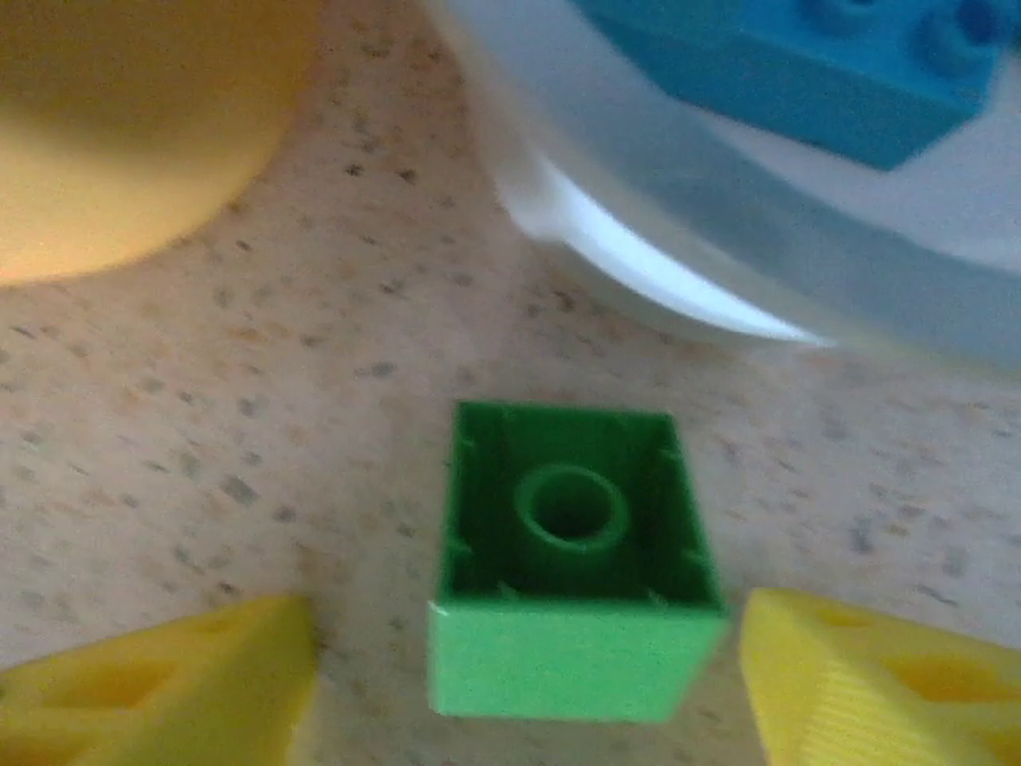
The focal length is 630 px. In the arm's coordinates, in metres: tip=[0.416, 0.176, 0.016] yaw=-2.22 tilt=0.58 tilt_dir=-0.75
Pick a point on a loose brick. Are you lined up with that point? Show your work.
Loose brick: pixel (573, 559)
Going straight down, the gripper lands at: (522, 621)
Gap right in the image ≈ 0.005 m
Gap up in the image ≈ 0.011 m
Image right, in the arm's axes = (cos(yaw), sin(yaw)) = (cos(-2.22), sin(-2.22)) = (-0.605, -0.797)
Image up, in the arm's axes = (-sin(yaw), cos(yaw)) = (0.797, -0.605)
Move = gap right * image right + gap up * image up = 0.005 * (-0.605, -0.797) + 0.011 * (0.797, -0.605) = (0.006, -0.011) m
Target = tip + move = (0.416, 0.176) + (0.006, -0.011) = (0.422, 0.165) m
Length of the move = sqrt(0.006^2 + (-0.011)^2) = 0.013 m
Lined up (within 0.02 m)? 0.013 < 0.02, so yes
